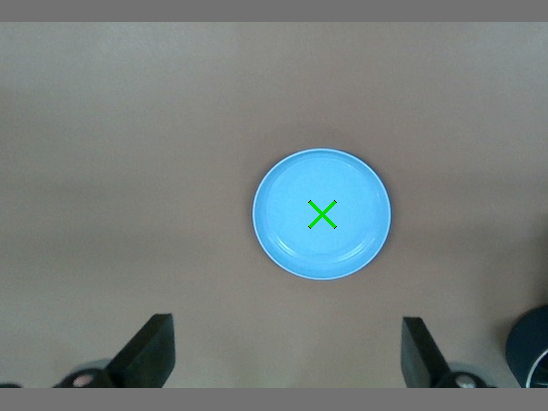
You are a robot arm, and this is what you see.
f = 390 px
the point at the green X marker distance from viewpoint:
58.1 centimeters
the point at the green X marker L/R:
right
